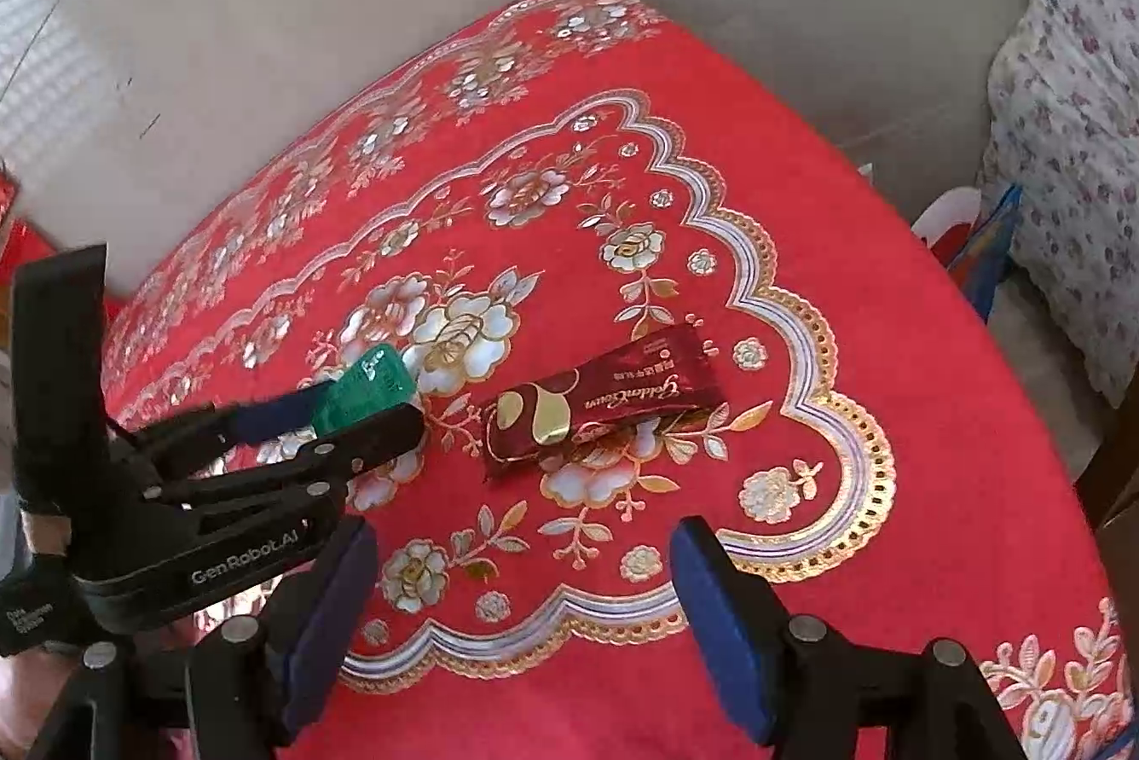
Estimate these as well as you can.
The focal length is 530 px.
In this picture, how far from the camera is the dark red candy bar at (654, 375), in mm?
approximately 167 mm

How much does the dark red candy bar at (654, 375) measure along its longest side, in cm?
approximately 8.1 cm

